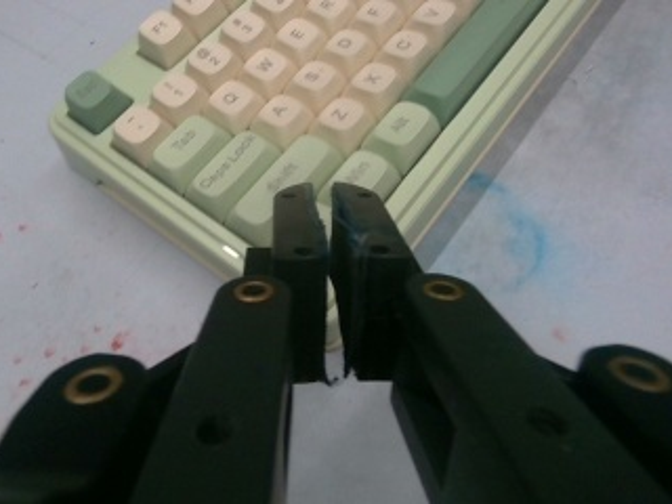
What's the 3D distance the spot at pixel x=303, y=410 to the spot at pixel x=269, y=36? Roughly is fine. 14 cm
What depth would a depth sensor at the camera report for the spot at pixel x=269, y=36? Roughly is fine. 17 cm
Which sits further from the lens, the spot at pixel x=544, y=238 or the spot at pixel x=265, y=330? The spot at pixel x=544, y=238
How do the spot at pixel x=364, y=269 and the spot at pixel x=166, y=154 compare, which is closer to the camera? The spot at pixel x=364, y=269
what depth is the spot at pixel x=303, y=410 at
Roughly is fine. 14 cm
